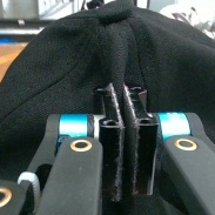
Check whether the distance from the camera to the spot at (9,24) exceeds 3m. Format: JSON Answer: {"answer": false}
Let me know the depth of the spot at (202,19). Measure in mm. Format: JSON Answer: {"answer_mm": 3491}
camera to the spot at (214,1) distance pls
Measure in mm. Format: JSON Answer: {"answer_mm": 3519}
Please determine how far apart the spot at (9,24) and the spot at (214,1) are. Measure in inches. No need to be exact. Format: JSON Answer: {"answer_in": 129}
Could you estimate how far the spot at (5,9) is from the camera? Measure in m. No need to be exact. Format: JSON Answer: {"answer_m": 2.31}
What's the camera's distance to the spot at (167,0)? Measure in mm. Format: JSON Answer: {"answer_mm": 3913}
